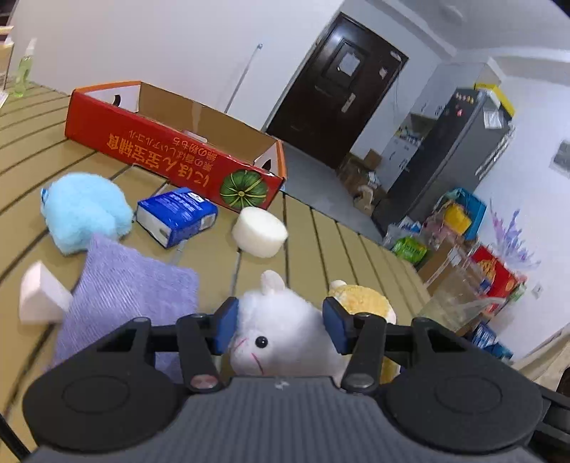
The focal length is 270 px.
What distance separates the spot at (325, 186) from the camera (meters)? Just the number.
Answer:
2.96
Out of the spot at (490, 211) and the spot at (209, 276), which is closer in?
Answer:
spot at (209, 276)
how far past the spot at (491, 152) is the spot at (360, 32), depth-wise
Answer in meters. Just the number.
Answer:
0.96
